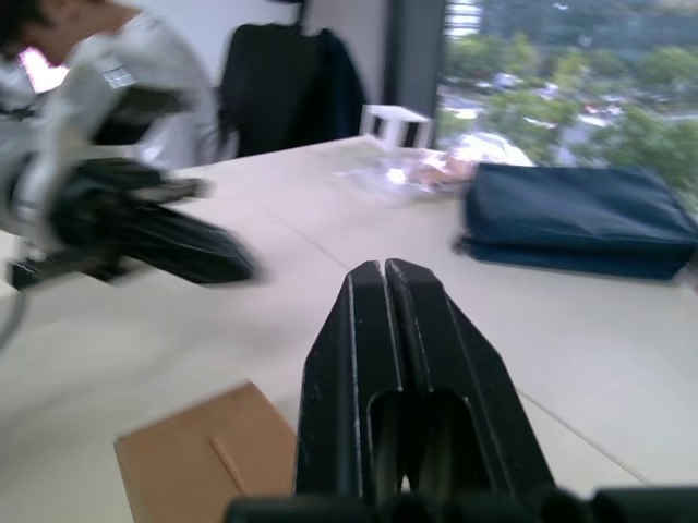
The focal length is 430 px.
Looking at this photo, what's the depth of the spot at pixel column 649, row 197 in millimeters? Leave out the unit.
464
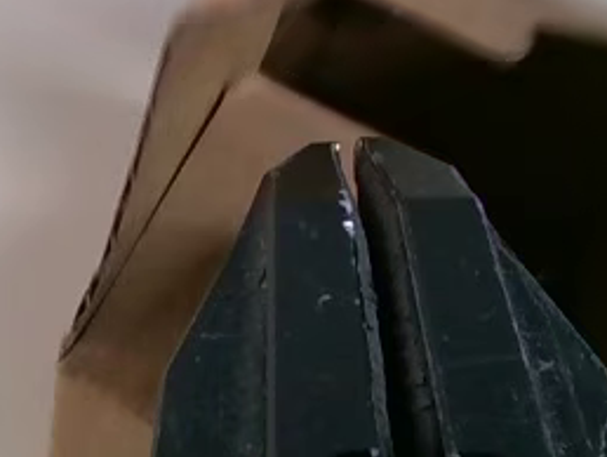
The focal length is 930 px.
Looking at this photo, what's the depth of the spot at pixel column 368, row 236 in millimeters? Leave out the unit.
77
